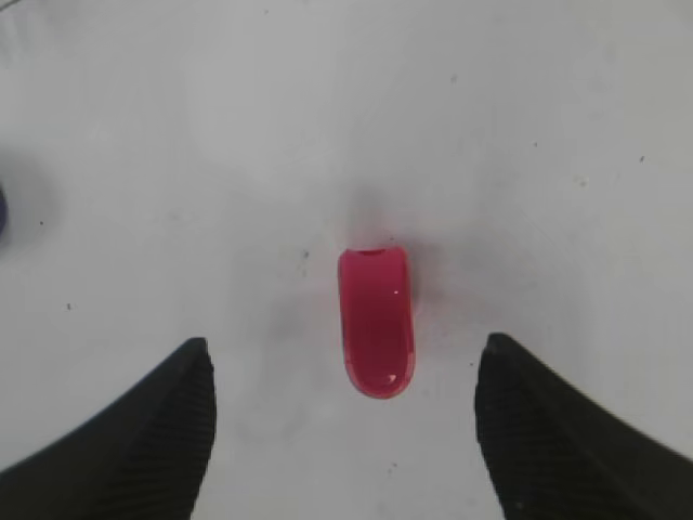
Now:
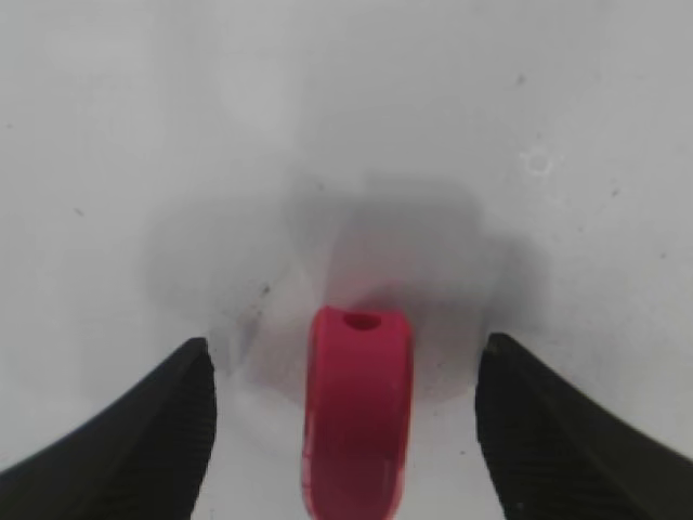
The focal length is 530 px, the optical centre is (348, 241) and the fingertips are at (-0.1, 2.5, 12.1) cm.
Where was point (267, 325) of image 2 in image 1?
[310, 278]
